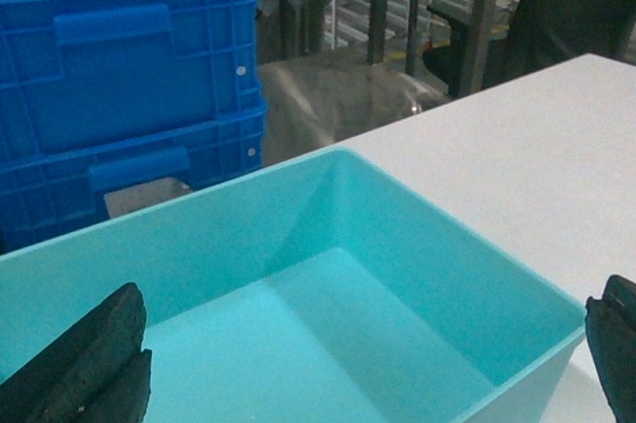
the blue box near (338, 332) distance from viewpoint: 16.2 inches
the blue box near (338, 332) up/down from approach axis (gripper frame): down by 9.7 inches
